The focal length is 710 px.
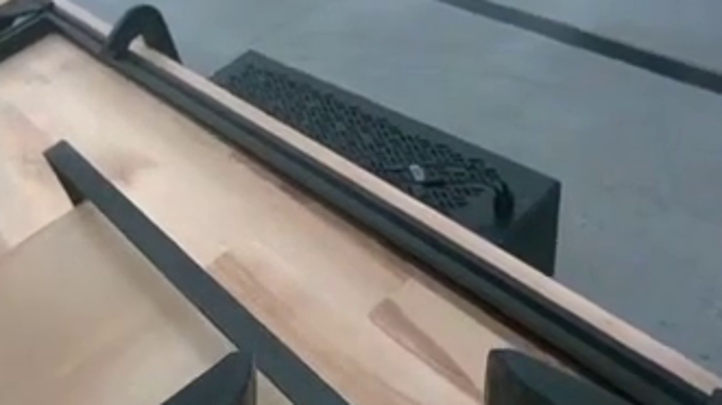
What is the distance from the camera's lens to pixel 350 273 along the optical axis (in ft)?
1.543

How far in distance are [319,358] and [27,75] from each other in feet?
1.622

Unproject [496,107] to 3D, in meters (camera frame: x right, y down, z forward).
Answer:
(0.356, -0.249, 1.953)

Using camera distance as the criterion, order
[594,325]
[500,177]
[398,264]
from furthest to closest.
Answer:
[500,177], [398,264], [594,325]

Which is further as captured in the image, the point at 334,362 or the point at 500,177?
the point at 500,177

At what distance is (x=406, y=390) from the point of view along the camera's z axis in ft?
1.315

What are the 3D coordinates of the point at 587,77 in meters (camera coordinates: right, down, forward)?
(0.604, -0.332, 1.988)

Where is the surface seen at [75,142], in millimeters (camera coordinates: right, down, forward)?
(-256, -54, 622)

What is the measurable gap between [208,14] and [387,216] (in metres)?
2.267

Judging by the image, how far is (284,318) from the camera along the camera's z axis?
1.471 ft

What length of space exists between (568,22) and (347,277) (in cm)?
191.7

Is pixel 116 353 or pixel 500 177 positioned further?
pixel 500 177

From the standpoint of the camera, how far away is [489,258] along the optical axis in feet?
1.468

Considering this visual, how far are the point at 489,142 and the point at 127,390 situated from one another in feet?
5.484

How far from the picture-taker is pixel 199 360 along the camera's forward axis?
25.3 cm

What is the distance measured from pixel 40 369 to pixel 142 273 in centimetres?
5.5

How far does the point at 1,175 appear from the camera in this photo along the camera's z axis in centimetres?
60.5

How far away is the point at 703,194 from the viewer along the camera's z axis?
1.632 m

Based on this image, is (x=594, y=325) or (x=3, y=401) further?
(x=594, y=325)

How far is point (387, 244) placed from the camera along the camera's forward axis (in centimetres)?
48.3

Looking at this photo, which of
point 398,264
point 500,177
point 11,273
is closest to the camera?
point 11,273

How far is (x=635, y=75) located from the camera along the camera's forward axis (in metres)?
1.965

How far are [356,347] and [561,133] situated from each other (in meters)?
1.525
